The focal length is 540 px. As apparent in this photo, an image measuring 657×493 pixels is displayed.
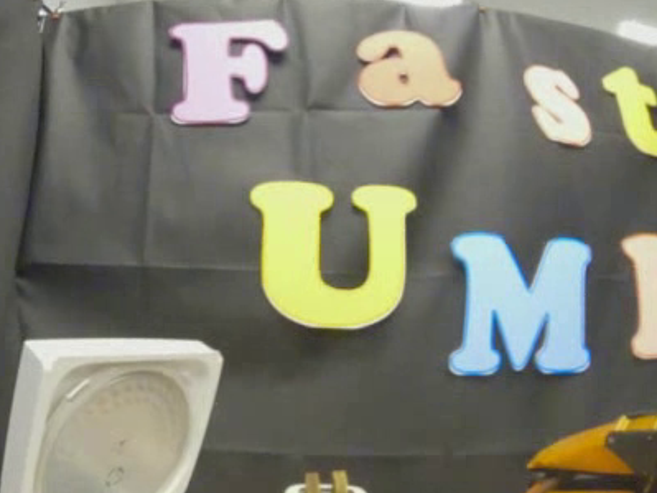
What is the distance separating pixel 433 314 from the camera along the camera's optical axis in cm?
109.0

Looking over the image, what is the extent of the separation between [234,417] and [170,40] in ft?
3.53

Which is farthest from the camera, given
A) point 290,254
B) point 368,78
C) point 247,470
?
point 368,78

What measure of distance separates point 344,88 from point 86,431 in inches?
42.33

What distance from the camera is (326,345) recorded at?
1056 millimetres

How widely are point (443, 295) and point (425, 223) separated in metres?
0.17

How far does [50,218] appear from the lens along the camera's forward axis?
3.525ft

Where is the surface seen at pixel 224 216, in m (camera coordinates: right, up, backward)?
(-0.223, 0.072, -1.120)

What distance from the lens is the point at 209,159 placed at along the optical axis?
3.824 feet

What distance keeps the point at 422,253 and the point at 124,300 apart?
2.127 ft

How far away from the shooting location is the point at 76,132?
1.16 metres

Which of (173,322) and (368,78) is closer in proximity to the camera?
(173,322)

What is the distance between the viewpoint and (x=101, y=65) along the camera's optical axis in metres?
1.24

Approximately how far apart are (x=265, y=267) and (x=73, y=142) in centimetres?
59.0

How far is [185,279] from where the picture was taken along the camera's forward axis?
106.5 centimetres

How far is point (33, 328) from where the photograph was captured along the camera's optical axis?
98.4 cm

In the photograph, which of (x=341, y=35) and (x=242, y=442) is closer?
(x=242, y=442)

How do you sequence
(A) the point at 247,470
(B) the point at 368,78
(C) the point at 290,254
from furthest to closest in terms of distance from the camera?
1. (B) the point at 368,78
2. (C) the point at 290,254
3. (A) the point at 247,470

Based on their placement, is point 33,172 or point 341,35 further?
point 341,35

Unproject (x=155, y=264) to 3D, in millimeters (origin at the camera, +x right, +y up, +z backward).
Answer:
(-365, -43, -1067)

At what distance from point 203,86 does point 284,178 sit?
0.35 m

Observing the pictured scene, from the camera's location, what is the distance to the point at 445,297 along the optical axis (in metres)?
1.10

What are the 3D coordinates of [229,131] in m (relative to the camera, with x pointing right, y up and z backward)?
(-0.215, 0.303, -1.196)
